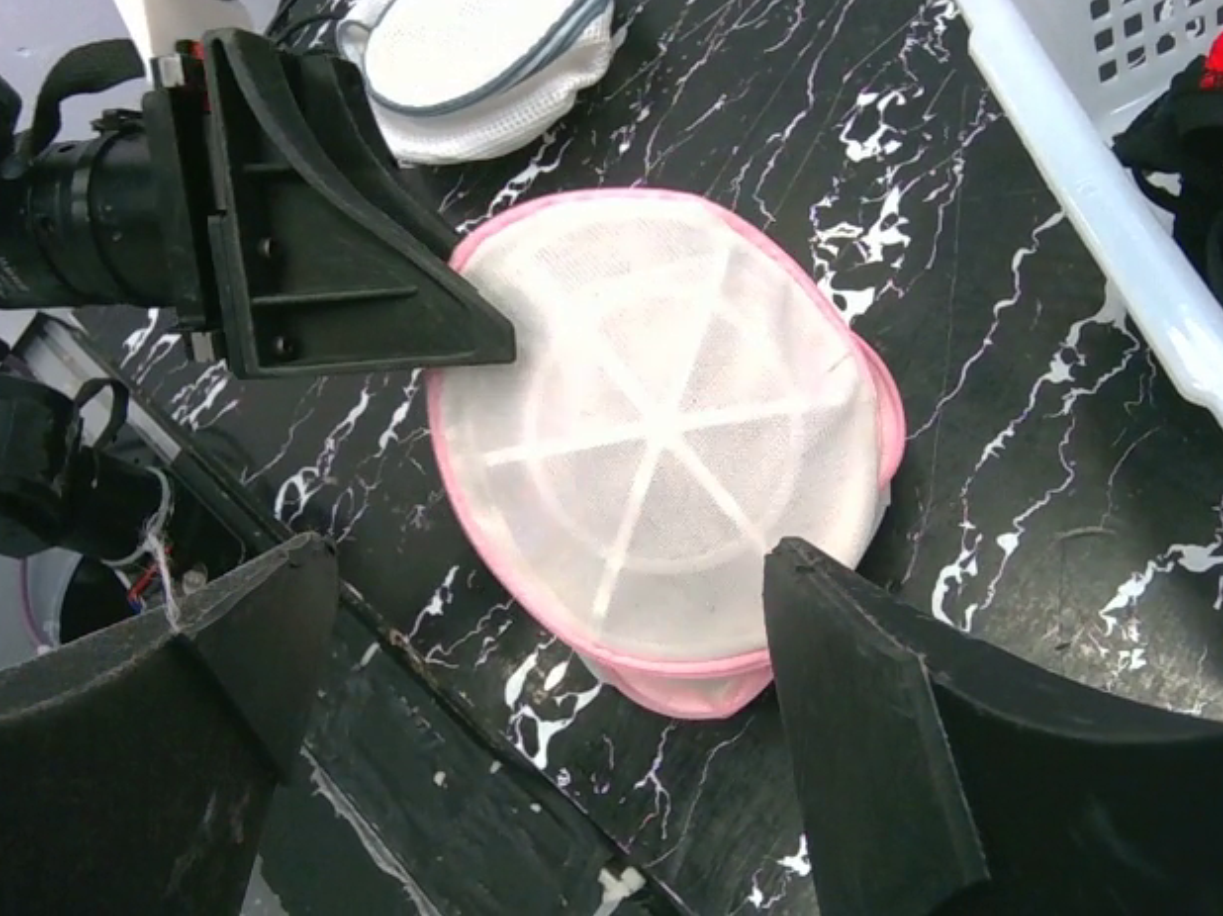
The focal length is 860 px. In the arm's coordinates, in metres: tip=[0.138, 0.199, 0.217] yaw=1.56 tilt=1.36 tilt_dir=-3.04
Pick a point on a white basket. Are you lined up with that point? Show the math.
White basket: pixel (1085, 32)
Going straight down, the gripper lands at: (841, 716)
Offset right in the picture: about 0.138 m
Offset up in the picture: about 0.229 m
Picture right, in the arm's axes = (cos(yaw), sin(yaw)) = (cos(1.56), sin(1.56)) = (0.011, 1.000)
Picture up, in the arm's axes = (-sin(yaw), cos(yaw)) = (-1.000, 0.011)
Move = offset right * picture right + offset up * picture up = 0.138 * (0.011, 1.000) + 0.229 * (-1.000, 0.011) = (-0.227, 0.141) m
Goal = tip + move = (0.138, 0.199) + (-0.227, 0.141) = (-0.089, 0.340) m
Distance to move = sqrt((-0.227)^2 + 0.141^2) = 0.267 m
Lined up (within 0.02 m)? 0.267 >= 0.02, so no
